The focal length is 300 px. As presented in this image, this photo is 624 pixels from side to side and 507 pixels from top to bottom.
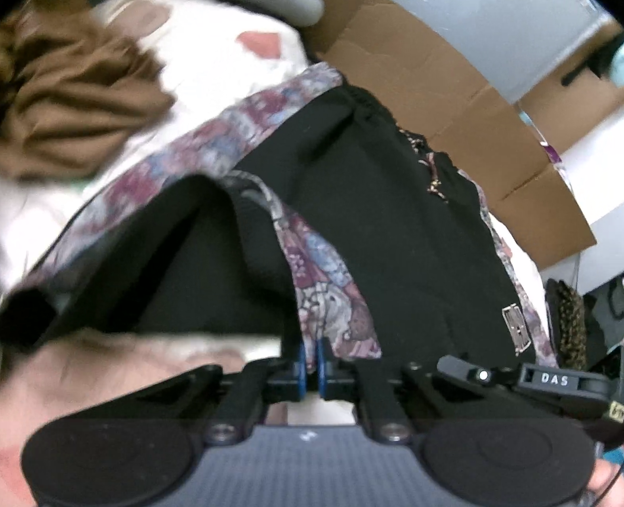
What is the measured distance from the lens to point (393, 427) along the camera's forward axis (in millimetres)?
61

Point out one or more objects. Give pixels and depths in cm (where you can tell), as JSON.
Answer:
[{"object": "white bed", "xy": [216, 65], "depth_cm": 26.3}, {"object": "black garment", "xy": [374, 219], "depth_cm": 26.9}, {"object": "crumpled brown garment", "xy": [73, 100]}]

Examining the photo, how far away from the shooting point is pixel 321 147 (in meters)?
0.279

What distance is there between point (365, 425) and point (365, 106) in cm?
39.6

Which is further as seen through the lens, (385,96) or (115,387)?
(385,96)

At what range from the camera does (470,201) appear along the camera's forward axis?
422 millimetres

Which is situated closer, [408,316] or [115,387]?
[115,387]

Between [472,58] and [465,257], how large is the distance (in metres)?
0.432

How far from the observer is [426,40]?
0.445 metres

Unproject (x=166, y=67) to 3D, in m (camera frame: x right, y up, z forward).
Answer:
(-0.144, 0.194, 0.235)

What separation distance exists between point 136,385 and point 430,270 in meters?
0.263

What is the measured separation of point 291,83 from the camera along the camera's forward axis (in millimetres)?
278

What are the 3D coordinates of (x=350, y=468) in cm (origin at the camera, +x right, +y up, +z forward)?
(0.8, -4.2, 4.8)

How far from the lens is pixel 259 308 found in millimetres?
172

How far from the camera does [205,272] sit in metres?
0.165

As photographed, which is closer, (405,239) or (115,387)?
(115,387)

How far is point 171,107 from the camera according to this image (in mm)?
210

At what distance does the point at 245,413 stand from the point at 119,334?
11.0cm
